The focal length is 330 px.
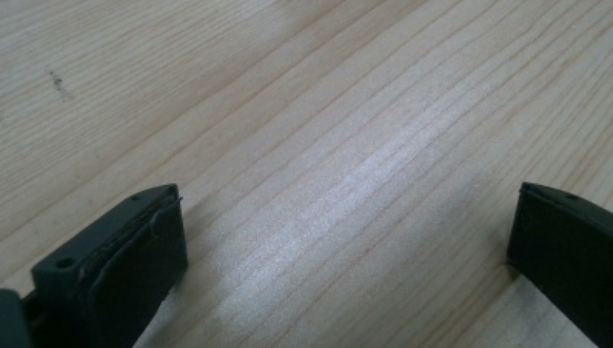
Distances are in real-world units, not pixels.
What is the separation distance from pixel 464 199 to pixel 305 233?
49 millimetres

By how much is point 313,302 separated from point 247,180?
41mm

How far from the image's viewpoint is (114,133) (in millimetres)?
111

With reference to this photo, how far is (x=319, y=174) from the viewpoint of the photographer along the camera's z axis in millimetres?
104

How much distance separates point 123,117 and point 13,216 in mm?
43

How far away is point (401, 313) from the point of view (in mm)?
89

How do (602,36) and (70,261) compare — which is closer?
(70,261)

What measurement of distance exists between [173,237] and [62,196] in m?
0.051

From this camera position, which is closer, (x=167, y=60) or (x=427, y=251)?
(x=427, y=251)

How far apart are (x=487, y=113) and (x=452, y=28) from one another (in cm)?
3.7

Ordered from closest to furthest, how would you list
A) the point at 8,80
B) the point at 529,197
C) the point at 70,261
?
1. the point at 70,261
2. the point at 529,197
3. the point at 8,80

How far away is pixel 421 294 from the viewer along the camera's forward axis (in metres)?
0.091

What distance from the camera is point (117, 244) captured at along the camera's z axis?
0.198 ft

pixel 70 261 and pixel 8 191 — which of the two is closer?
pixel 70 261

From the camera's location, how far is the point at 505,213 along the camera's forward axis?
0.098m

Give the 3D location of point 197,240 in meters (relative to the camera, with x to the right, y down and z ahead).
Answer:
(-0.032, 0.020, 0.097)

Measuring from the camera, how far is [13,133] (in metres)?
0.111

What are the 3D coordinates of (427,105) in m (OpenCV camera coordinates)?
(0.041, -0.023, 0.112)

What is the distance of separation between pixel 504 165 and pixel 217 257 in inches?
3.62

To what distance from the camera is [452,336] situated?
87 mm

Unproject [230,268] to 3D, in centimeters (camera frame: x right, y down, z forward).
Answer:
(-2.2, 2.7, 9.4)

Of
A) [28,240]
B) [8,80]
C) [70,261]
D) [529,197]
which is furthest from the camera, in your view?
[8,80]

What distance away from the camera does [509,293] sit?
0.296 feet
